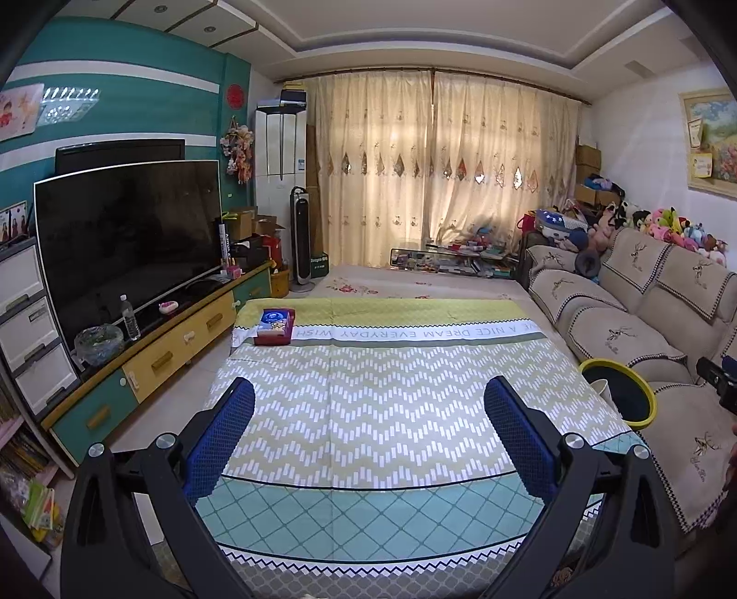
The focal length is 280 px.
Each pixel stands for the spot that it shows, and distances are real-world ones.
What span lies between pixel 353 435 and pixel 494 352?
0.993 ft

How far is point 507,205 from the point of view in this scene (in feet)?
8.38

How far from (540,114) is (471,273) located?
1.92 metres

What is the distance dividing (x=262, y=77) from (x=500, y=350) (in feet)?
10.88

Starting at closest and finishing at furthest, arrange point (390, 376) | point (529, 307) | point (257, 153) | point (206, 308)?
point (390, 376)
point (206, 308)
point (529, 307)
point (257, 153)

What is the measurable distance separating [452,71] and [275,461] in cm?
324.9

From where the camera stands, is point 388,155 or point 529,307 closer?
point 529,307

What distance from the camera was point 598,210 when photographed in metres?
1.83

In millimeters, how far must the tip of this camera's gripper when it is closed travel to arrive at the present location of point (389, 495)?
191

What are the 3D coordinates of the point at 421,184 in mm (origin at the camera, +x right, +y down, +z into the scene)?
(585, -1243, 2737)

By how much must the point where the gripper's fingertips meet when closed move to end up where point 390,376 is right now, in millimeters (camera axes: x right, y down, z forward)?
(37, 74, 286)

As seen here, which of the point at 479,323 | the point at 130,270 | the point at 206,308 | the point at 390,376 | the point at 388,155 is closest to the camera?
the point at 390,376

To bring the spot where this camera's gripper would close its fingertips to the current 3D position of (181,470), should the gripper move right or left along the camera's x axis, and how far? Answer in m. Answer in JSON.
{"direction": "left", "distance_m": 0.050}

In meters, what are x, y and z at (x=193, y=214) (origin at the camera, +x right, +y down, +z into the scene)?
(-1.184, -0.617, 1.622)

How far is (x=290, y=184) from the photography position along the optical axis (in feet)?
8.08

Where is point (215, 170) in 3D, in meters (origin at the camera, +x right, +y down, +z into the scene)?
(-1.111, -0.985, 1.721)

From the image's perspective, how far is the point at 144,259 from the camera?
4.174ft

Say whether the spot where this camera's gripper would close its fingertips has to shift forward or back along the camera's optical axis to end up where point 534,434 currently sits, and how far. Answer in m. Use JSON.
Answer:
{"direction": "back", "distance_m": 0.062}

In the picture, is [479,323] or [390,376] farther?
[479,323]

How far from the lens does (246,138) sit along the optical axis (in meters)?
2.06

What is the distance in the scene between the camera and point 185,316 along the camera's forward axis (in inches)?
53.28

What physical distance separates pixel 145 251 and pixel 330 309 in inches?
56.37

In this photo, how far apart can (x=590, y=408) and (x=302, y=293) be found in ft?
7.38

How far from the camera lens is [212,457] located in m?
0.07

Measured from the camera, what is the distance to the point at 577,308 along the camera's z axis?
1.32 m

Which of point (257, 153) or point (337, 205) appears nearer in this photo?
point (257, 153)

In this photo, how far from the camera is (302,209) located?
7.840 ft
